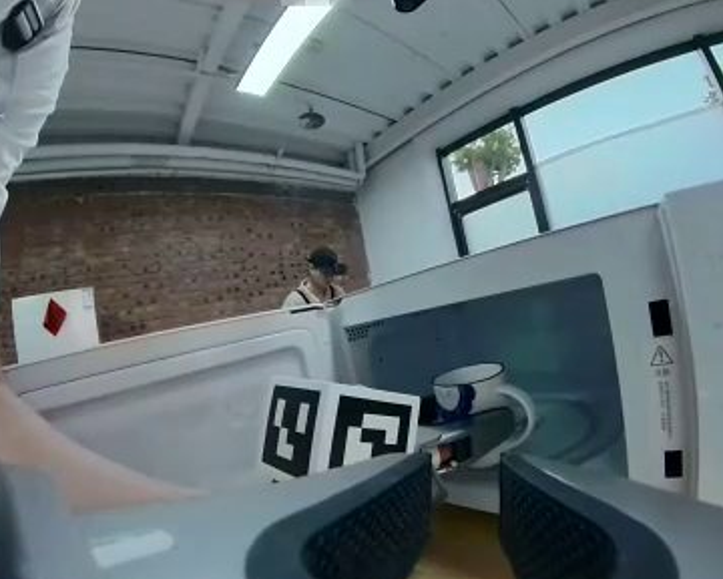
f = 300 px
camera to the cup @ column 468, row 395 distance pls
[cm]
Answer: approximately 23.1 cm
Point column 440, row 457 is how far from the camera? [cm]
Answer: approximately 19.9 cm
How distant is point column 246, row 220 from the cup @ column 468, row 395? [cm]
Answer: approximately 315.3 cm
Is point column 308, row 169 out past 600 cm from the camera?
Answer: no
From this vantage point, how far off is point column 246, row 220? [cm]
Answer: approximately 304.3 cm
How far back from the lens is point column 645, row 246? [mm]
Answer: approximately 124 mm
